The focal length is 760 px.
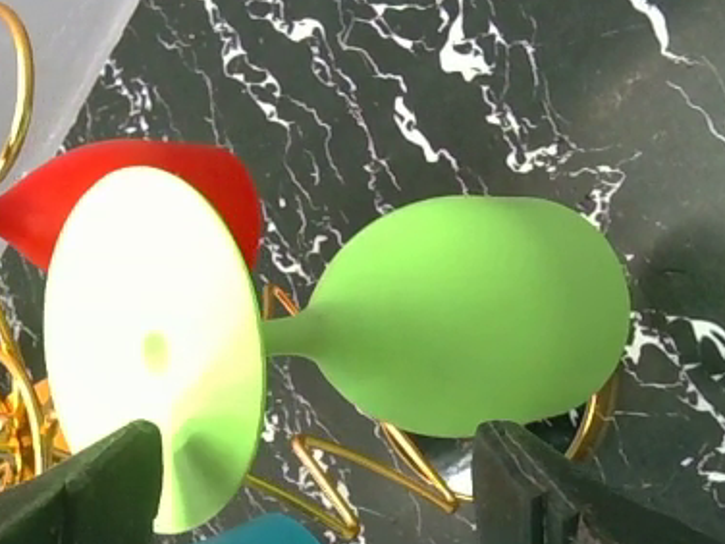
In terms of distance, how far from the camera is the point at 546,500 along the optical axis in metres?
0.098

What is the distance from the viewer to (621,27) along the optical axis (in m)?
0.405

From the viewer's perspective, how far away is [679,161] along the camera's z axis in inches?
15.14

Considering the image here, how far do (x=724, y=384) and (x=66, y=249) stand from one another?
1.047 feet

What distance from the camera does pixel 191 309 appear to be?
14.7cm

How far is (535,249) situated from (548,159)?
0.728ft

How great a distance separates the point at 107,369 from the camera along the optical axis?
165mm

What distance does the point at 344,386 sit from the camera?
20.4 cm

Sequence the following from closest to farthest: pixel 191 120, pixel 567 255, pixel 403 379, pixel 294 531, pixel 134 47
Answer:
pixel 403 379, pixel 567 255, pixel 294 531, pixel 191 120, pixel 134 47

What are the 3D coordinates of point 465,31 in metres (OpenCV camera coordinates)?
(0.061, -0.142, 0.466)

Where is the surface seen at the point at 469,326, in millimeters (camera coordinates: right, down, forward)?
(29, 15, 207)

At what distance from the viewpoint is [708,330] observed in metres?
0.373

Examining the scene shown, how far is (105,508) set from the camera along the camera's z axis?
111mm

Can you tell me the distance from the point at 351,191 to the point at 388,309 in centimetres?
32.9

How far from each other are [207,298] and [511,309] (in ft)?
0.326

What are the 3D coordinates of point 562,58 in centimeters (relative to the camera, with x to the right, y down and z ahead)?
(10.9, -11.5, 42.6)

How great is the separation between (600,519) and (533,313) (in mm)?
130

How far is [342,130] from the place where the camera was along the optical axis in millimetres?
530

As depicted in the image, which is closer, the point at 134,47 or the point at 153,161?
the point at 153,161

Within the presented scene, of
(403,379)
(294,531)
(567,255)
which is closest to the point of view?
(403,379)

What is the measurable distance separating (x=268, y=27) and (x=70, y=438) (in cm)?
46.0

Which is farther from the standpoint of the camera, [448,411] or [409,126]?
[409,126]

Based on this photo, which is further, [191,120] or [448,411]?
[191,120]
